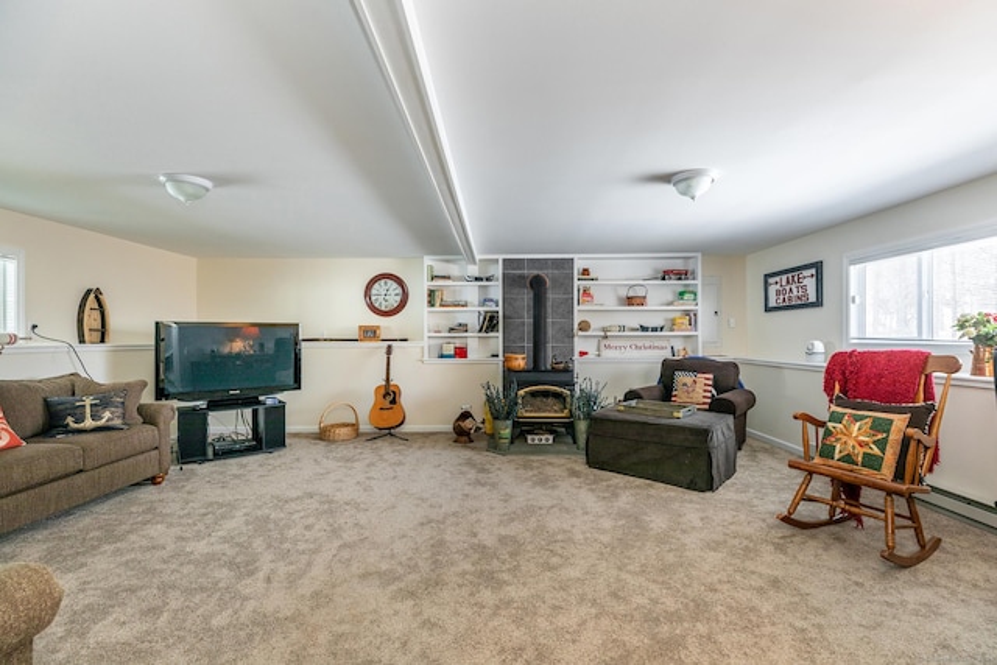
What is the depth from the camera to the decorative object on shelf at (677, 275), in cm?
517.6
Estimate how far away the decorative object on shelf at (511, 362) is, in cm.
490.6
